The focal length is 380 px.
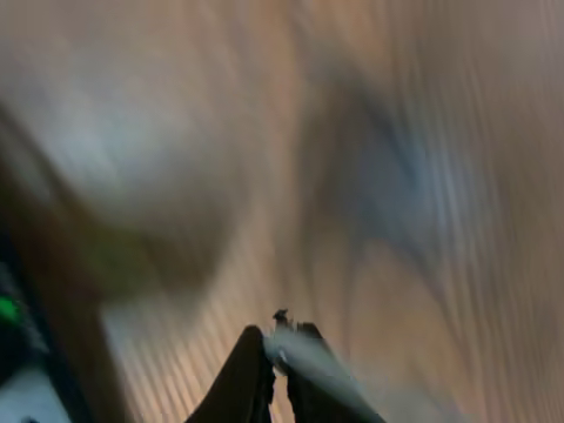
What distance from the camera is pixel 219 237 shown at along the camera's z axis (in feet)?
0.650

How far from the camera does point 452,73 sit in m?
0.216

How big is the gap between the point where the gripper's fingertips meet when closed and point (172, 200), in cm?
11.6

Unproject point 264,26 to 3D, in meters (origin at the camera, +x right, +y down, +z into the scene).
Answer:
(-0.009, -0.093, 0.191)

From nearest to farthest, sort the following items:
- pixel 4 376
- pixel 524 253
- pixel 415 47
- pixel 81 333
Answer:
pixel 4 376 → pixel 81 333 → pixel 415 47 → pixel 524 253

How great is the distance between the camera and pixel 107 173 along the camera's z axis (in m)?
0.183

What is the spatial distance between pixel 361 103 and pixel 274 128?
0.050m

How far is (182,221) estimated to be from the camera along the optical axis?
0.193 meters

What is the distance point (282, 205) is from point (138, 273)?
8.2 cm

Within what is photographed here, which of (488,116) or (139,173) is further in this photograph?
(488,116)

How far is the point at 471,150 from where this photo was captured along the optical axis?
8.83 inches

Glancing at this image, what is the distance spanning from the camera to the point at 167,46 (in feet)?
0.598

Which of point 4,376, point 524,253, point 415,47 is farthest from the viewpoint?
point 524,253

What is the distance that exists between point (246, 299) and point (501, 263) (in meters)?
0.160

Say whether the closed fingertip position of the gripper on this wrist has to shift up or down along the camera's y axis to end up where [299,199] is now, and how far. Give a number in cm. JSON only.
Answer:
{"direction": "up", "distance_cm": 4.1}

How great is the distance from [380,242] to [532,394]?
6.29 inches

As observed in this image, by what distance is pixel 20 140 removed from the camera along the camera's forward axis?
0.173m

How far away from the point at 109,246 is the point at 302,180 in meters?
0.103

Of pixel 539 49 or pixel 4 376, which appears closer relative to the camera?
pixel 4 376

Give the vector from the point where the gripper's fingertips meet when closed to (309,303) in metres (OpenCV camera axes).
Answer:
(0.017, 0.018, 0.118)

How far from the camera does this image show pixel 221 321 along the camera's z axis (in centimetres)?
20.4

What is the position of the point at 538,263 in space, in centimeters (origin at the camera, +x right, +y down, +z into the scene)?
(16.5, 3.4, 24.5)

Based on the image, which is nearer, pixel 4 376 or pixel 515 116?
pixel 4 376

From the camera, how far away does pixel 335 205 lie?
0.689 feet

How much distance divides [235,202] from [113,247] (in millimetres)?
64

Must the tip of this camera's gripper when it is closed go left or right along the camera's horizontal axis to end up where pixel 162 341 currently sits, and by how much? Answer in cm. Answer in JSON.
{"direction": "left", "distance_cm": 6.0}

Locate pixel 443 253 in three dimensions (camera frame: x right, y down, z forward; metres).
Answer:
(0.096, 0.025, 0.229)
